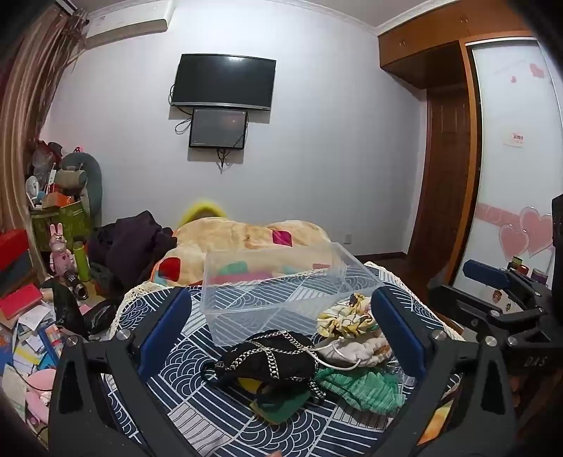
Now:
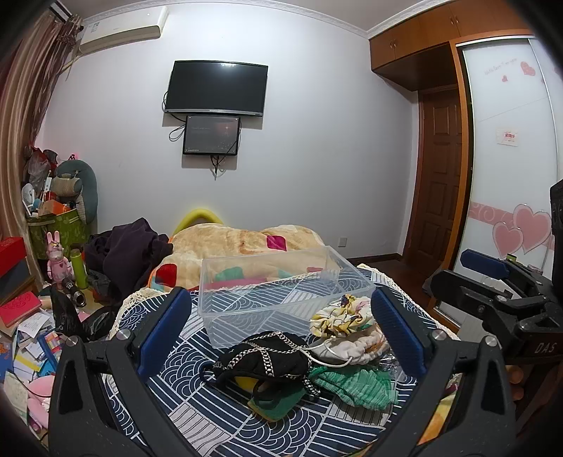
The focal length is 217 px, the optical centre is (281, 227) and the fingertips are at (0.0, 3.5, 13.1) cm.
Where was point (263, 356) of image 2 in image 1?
[268, 357]
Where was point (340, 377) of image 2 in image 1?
[347, 379]
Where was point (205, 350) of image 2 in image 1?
[207, 347]
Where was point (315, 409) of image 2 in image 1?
[319, 411]
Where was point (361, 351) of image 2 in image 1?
[370, 353]
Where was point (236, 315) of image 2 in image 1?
[240, 313]
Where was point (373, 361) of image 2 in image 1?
[381, 363]
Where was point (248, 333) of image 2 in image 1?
[252, 331]
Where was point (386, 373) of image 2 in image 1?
[393, 376]
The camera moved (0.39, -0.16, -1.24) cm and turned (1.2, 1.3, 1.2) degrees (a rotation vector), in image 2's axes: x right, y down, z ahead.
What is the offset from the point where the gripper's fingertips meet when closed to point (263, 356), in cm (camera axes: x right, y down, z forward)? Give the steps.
In image 1: (268, 357)
Lens distortion: too large to triangulate
Estimated depth ≈ 18.3 cm
Right of the camera ≈ -1.8 cm
Down from the camera ≈ 12.5 cm
From the fingertips = (right, down, depth) - fingertips = (-1.8, 12.5, 18.3) - (0.0, 3.5, 13.1) = (-1.8, 9.0, 5.2) cm
Between the fingers? no
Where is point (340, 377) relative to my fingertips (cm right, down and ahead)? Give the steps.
In image 1: (347, 379)
Lens distortion: too large to triangulate
Estimated depth ≈ 19.7 cm
Right of the camera ≈ 6.7 cm
Down from the camera ≈ 17.1 cm
From the fingertips = (right, down, depth) - fingertips = (6.7, 17.1, 19.7) - (0.0, 3.5, 13.1) = (6.7, 13.6, 6.6) cm
Between the fingers? no
